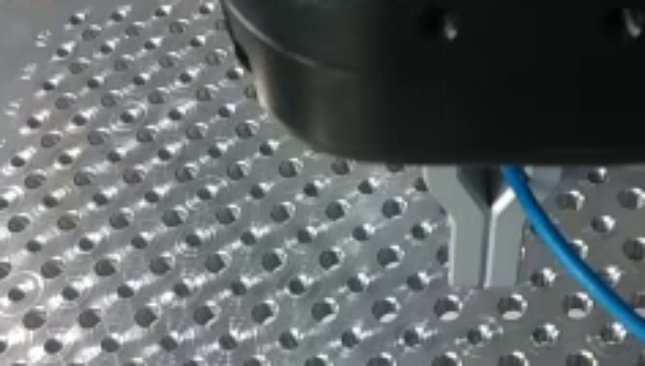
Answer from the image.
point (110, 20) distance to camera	15 in
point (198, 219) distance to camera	12 in
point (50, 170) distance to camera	13 in
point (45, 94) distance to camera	14 in
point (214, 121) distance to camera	13 in
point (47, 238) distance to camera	12 in
